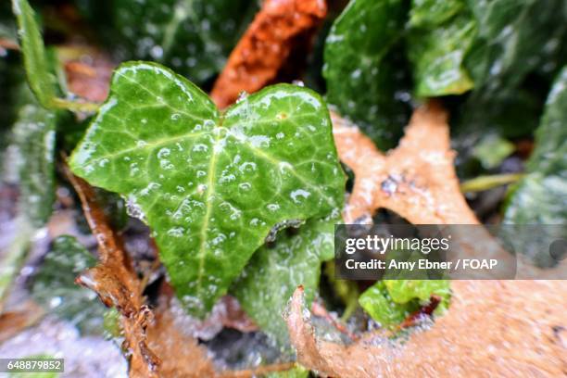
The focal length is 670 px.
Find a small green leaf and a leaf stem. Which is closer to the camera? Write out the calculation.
Small green leaf: at (209, 170), depth ~ 10.9 cm
Leaf stem: at (489, 182), depth ~ 14.2 cm
Depths: 10.9 < 14.2
Answer: small green leaf
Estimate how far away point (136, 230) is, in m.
0.125
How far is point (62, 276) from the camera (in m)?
0.120
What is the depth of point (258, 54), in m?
0.134
